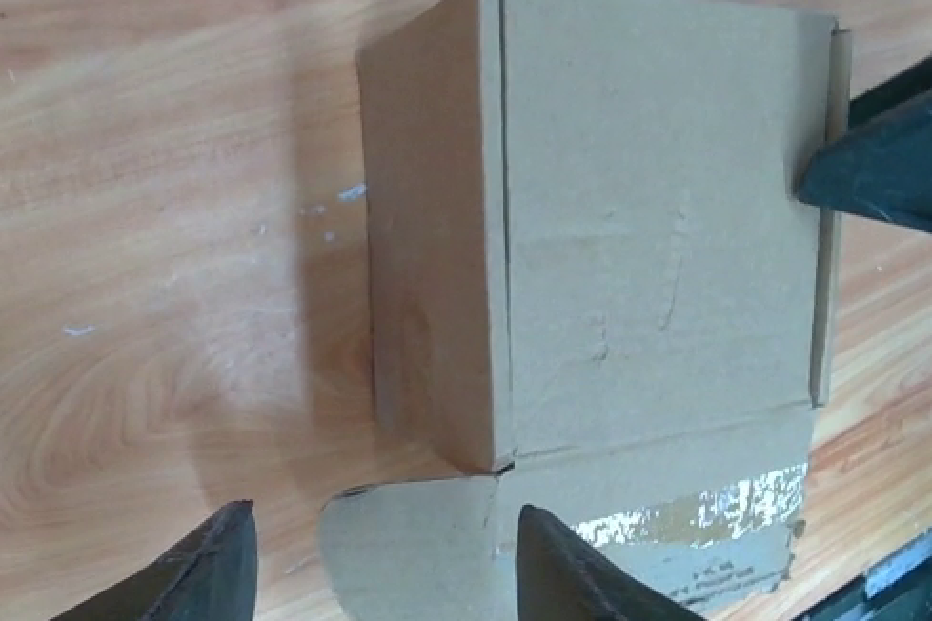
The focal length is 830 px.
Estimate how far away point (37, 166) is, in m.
0.185
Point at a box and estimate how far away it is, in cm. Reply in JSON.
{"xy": [599, 120], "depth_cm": 17.9}
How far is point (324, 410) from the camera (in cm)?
22.7
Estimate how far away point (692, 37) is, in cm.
18.6
